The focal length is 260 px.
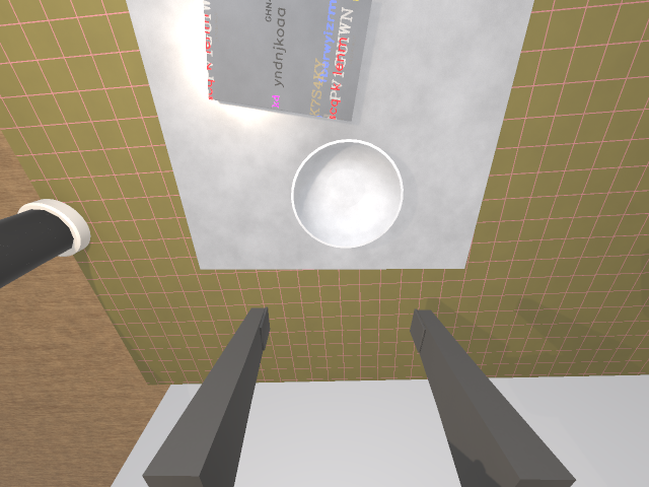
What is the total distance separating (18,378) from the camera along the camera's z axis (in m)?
1.584

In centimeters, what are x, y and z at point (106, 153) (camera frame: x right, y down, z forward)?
(-30.1, -12.4, 36.4)

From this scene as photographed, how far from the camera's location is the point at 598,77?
0.308 m

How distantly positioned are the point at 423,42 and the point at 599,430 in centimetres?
78.2

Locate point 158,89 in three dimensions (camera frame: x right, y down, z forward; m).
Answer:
(-0.206, -0.191, 0.325)

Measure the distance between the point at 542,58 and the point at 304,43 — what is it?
0.891ft

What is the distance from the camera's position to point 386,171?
1.101ft

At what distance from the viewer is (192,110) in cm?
33.5

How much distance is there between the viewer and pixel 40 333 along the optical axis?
1402 millimetres

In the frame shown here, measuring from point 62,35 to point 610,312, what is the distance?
0.902 m

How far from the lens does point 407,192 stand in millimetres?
375

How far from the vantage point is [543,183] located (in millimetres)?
365

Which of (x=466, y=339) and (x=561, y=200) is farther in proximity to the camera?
(x=466, y=339)

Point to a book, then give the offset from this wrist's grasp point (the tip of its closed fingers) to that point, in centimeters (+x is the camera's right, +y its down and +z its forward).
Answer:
[286,54], offset (-5.0, -24.8, 14.6)

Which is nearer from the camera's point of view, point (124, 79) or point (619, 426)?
point (124, 79)

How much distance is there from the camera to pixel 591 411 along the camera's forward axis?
1.835 feet

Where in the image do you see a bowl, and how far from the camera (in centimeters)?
(347, 193), 37.4 centimeters

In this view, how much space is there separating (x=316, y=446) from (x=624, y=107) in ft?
2.392

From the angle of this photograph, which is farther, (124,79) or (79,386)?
(79,386)
